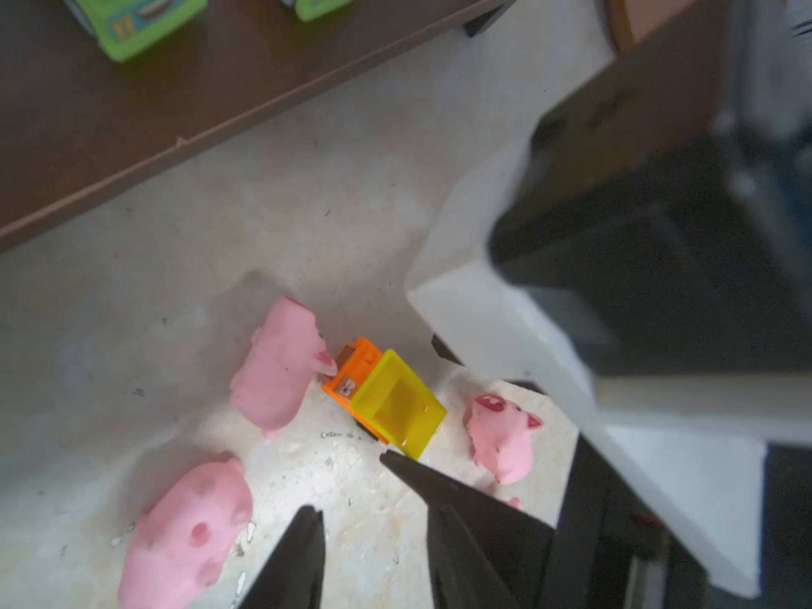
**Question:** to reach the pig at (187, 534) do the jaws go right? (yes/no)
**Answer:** No

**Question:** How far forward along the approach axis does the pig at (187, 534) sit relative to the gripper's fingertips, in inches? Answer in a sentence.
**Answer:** Depth-wise, along the approach, the pig at (187, 534) lies in front of the fingers by 0.3 in.

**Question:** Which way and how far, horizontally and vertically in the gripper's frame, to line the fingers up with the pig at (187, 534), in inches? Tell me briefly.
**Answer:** It's 2.3 in left and 0.9 in down.

